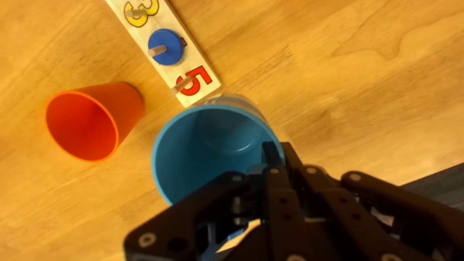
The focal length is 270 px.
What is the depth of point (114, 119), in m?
0.25
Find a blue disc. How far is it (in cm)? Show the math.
Position in the image: (173, 47)
Edges: (166, 28), (166, 65)
Apparent span = 65 - 28 = 37 px
Real span ~ 3.8 cm
Distance from the camera = focal length * real span / apparent span = 270 * 3.8 / 37 = 27.7 cm
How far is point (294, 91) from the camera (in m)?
0.30
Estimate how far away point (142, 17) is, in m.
0.28
